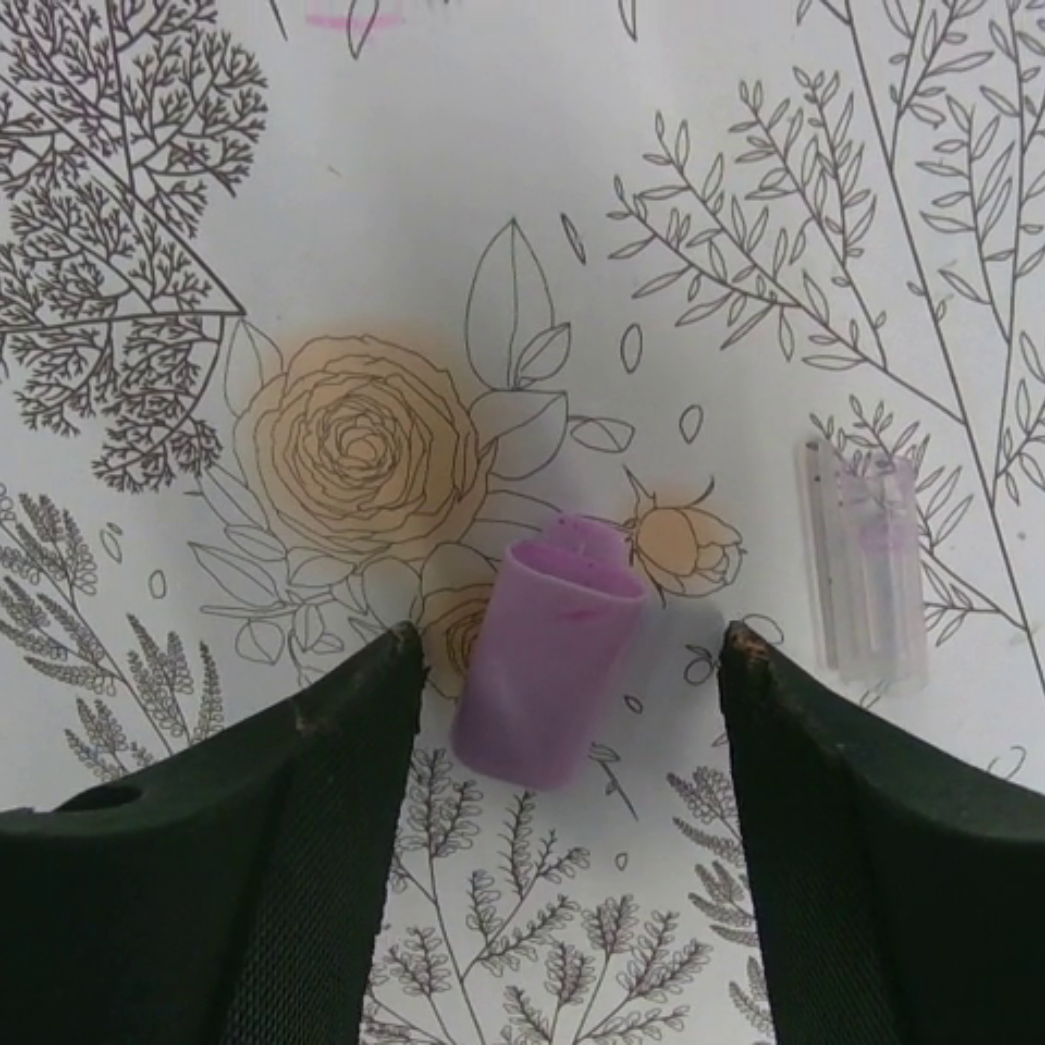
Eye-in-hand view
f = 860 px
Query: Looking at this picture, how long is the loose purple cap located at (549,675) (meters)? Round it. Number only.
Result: 0.05
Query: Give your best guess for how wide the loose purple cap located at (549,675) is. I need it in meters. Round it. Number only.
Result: 0.02
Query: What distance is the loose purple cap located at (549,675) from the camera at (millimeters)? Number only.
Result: 136
